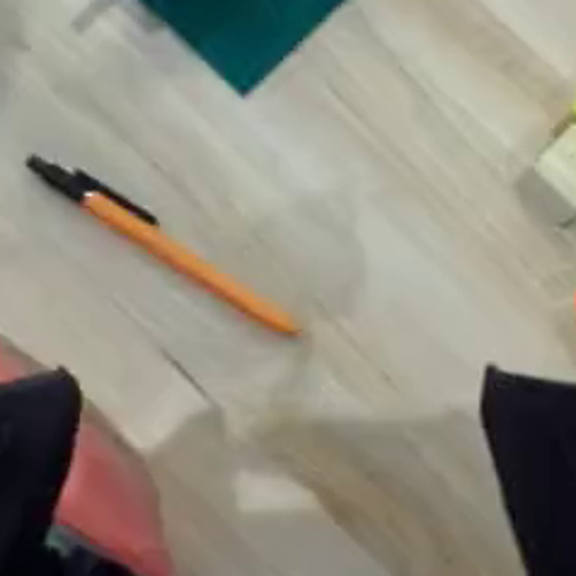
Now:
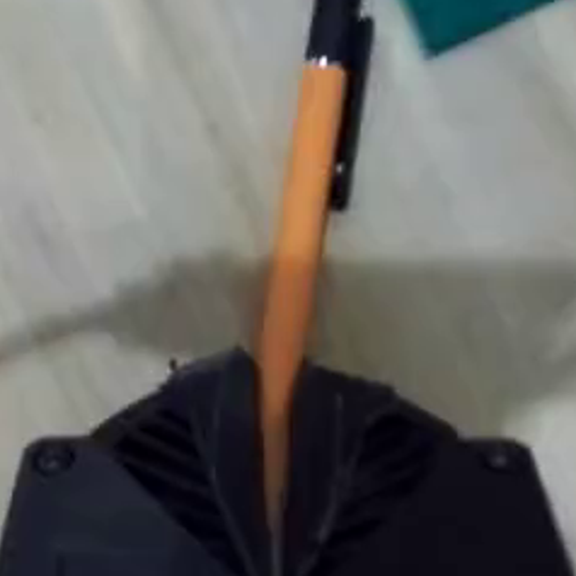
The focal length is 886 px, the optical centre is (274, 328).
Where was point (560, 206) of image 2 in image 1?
[329, 141]
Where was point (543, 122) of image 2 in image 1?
[306, 107]
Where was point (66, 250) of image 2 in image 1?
[108, 248]
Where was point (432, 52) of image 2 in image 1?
[242, 95]
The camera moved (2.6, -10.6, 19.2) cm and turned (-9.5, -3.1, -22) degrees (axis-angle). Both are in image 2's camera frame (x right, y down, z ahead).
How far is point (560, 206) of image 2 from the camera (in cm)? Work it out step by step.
In image 1: (329, 141)
Lens distortion: small
Corrected for the turn = (329, 141) rotated by (9.5, 3.1, 22) degrees = (479, 29)
Disparity in y = 29 - 206 = -177 px
Pixels from centre = 29 - 328 = -299 px
Depth = (focal length * move down - pixels from centre * move ahead) / disparity = (886 * (-10.6) - (-299) * 19.2) / (-177) = (-9391.6 - (-5740.8)) / (-177) = -3650.8 / (-177) = 20.6 cm
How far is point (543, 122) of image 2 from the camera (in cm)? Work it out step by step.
In image 1: (306, 107)
Lens distortion: small
Corrected for the turn = (306, 107) rotated by (9.5, 3.1, 22) degrees = (471, -15)
Disparity in y = -15 - 122 = -137 px
Pixels from centre = -15 - 328 = -343 px
Depth = (focal length * move down - pixels from centre * move ahead) / disparity = (886 * (-10.6) - (-343) * 19.2) / (-137) = (-9391.6 - (-6585.6)) / (-137) = -2806 / (-137) = 20.5 cm
